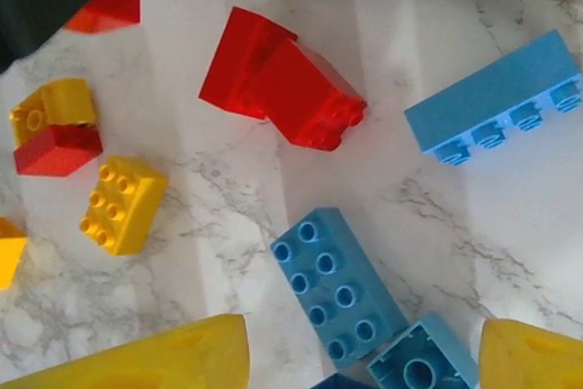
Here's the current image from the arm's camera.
Is a right pan the correct fix for the small blue brick located at column 427, row 370 being off-centre?
=> yes
Packing a shelf left to right in the order shown in the photo, does the yellow brick located at column 123, row 202 go in before or after the small blue brick located at column 427, row 370?
=> before
